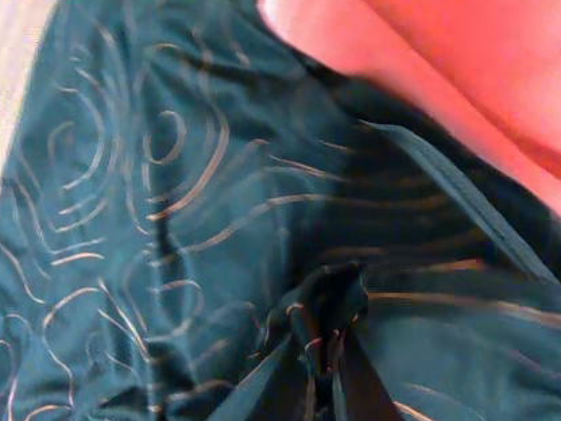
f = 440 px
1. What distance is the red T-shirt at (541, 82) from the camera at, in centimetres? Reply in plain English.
Maybe 12.5 cm.
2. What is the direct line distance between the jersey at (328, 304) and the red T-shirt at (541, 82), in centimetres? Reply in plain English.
Close to 10.9 cm.
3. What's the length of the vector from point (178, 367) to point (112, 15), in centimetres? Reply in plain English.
Around 18.4 cm.
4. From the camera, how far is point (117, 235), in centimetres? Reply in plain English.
Its depth is about 24.7 cm.
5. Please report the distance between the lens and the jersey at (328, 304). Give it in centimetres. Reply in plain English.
The jersey at (328, 304) sits about 17.4 cm away.
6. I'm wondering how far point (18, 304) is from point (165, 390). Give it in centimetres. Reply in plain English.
Roughly 15.2 cm.
